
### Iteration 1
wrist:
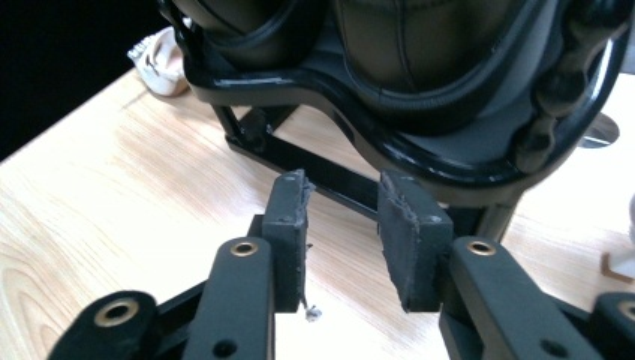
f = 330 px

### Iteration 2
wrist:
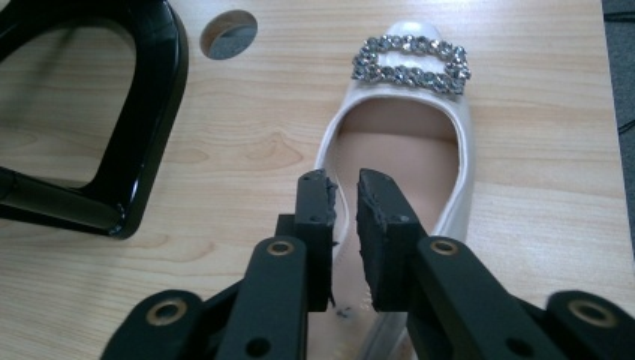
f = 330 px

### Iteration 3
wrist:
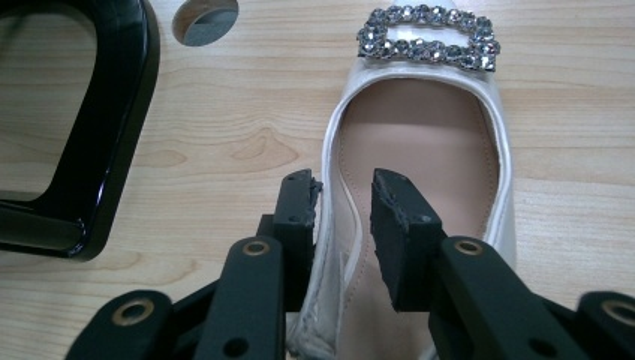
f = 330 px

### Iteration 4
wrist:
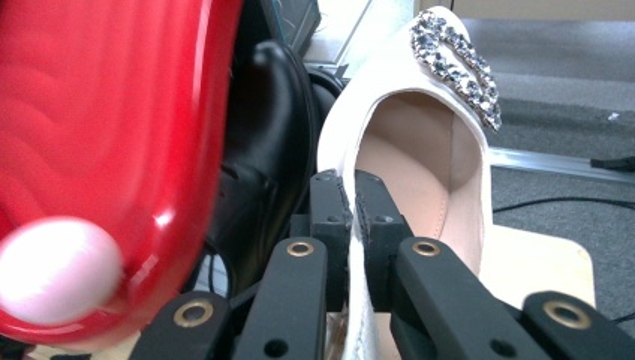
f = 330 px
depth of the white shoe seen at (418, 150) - 16 cm
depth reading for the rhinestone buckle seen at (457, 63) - 13 cm
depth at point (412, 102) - 16 cm
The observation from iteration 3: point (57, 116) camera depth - 22 cm
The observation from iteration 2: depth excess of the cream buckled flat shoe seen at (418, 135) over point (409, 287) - 11 cm
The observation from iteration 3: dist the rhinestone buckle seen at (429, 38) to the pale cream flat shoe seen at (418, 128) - 4 cm
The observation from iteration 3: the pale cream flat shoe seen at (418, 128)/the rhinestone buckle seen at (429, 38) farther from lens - The pale cream flat shoe
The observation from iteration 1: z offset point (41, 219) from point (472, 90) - 19 cm
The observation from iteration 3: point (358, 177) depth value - 16 cm
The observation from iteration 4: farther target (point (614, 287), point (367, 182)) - Point (614, 287)
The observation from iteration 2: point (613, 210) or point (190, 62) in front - Point (613, 210)
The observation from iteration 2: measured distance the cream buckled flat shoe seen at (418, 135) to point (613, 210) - 10 cm
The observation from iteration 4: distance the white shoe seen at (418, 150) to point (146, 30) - 14 cm
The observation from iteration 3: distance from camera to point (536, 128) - 16 cm
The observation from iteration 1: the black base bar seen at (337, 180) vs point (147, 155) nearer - The black base bar seen at (337, 180)
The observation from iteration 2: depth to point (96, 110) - 26 cm
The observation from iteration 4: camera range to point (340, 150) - 13 cm
